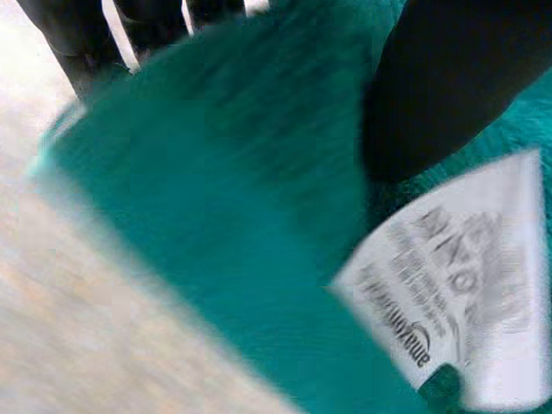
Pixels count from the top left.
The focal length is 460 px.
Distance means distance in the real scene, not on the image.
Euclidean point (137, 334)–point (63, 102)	36.1 cm.
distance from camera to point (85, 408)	61.8 cm.
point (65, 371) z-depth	62.2 cm.
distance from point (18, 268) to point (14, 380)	14.9 cm.
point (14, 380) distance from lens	61.1 cm.
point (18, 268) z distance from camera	63.5 cm.
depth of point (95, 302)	64.3 cm.
